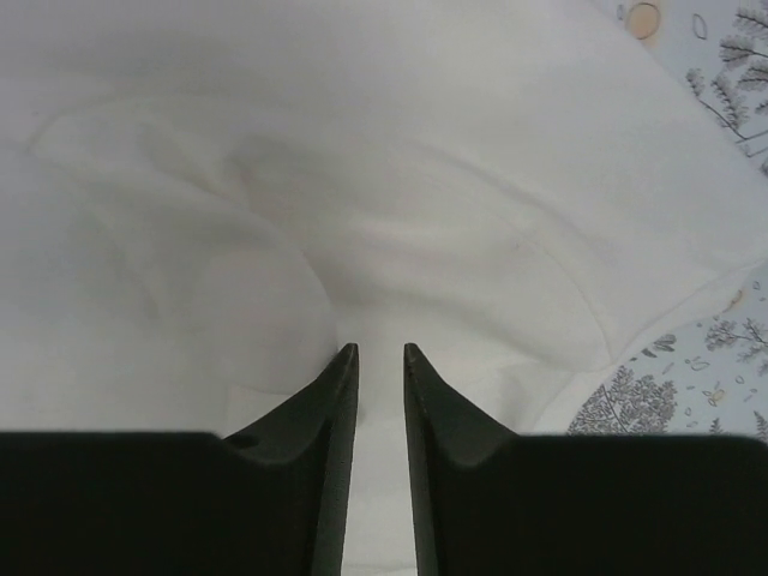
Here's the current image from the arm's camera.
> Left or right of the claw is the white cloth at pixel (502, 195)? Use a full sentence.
In the photo, the white cloth at pixel (502, 195) is found to the right of the gripper.
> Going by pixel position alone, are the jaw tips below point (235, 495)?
No.
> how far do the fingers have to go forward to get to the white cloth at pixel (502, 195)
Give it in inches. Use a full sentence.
Measured along the approach axis, the fingertips are short of the white cloth at pixel (502, 195) by 2.0 inches.
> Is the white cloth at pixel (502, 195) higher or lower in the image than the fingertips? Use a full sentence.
The white cloth at pixel (502, 195) is higher in the image.
